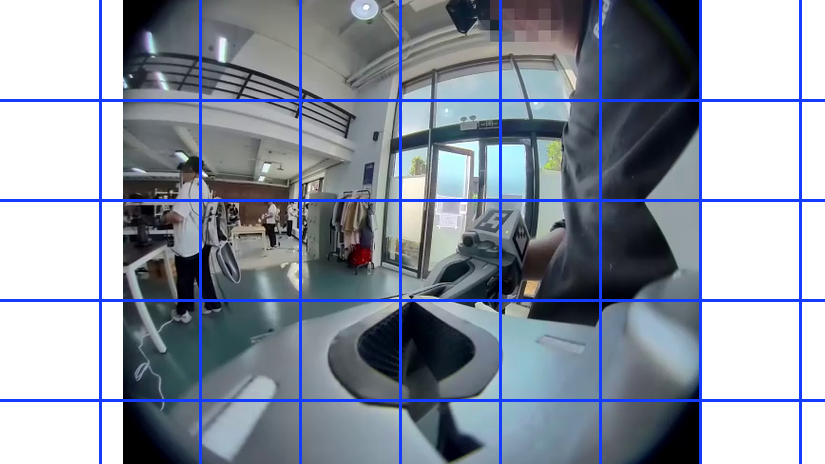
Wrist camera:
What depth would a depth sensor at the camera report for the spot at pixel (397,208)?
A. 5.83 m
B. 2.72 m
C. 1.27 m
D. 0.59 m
B
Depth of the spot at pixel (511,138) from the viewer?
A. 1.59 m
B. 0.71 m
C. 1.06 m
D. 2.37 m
A
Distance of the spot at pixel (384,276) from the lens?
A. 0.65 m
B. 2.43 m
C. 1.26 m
B
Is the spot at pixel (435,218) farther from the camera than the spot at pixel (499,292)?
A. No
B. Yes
B
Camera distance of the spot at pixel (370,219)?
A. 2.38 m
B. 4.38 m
A
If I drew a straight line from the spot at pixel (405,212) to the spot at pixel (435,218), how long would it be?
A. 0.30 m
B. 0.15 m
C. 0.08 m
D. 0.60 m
D
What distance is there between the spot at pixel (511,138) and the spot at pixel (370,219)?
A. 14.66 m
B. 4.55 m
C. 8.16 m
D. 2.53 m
D
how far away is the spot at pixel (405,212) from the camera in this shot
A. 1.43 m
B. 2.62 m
B
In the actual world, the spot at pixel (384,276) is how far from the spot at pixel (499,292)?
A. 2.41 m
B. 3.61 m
A
